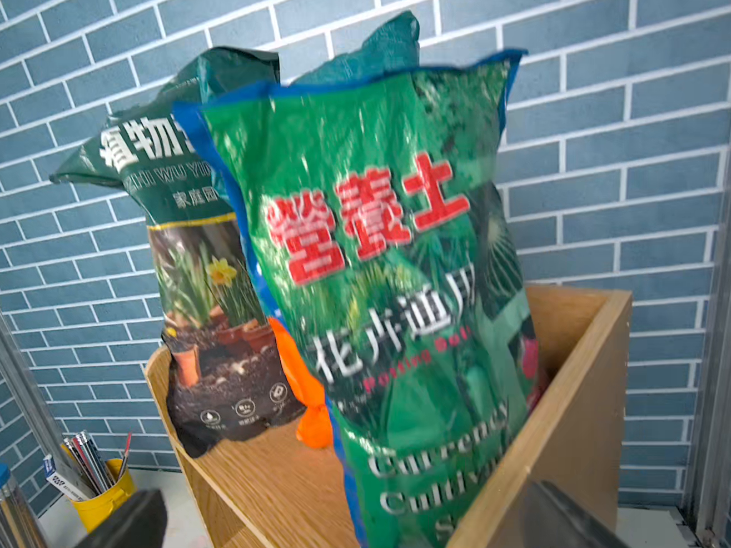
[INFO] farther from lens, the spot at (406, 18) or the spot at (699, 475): The spot at (699, 475).
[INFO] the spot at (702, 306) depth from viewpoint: 0.511 m.
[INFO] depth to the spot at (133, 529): 0.078 m.
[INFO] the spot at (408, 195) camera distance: 0.186 m.
